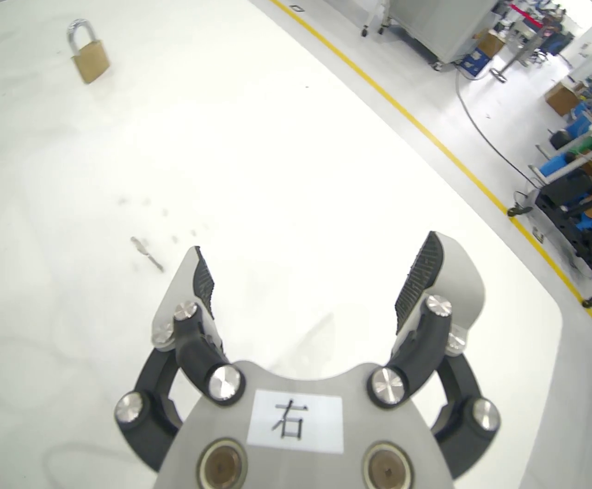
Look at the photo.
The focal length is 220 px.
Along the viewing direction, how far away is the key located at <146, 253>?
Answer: 19.2 centimeters
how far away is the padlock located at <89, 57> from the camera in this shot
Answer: 23.3 centimeters
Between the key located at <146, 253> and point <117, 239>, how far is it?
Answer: 3.0 centimeters
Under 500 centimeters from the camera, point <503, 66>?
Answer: yep
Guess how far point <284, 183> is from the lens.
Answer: 26.6 centimeters
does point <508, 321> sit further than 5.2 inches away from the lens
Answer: yep
